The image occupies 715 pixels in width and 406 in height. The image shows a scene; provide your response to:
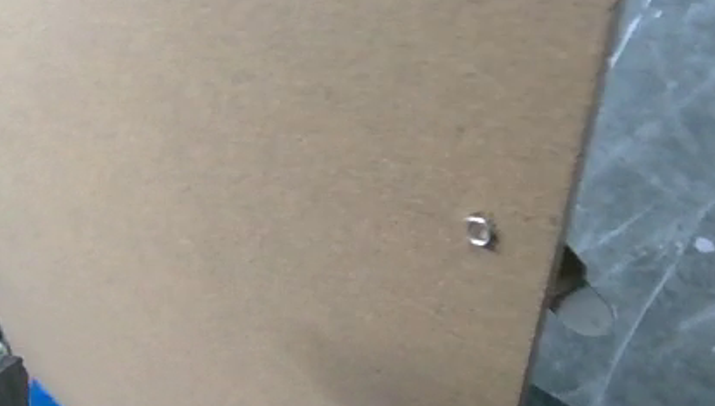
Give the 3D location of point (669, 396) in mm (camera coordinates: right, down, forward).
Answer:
(117, 74, 292)

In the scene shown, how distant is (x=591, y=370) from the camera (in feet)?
1.065

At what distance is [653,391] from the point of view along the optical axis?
299 millimetres

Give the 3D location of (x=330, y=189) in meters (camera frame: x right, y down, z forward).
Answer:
(-0.005, -0.002, 0.119)

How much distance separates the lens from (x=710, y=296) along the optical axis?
285 millimetres

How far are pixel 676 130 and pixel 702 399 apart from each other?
0.103 metres

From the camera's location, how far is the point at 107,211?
7.78 inches

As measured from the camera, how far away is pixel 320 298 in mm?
137

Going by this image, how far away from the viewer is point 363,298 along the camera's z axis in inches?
4.91

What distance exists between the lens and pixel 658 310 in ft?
0.992

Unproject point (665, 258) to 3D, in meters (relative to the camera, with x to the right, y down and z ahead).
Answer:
(0.118, 0.022, 0.303)

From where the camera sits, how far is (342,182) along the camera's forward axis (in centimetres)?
11.5

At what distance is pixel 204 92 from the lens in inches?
5.27
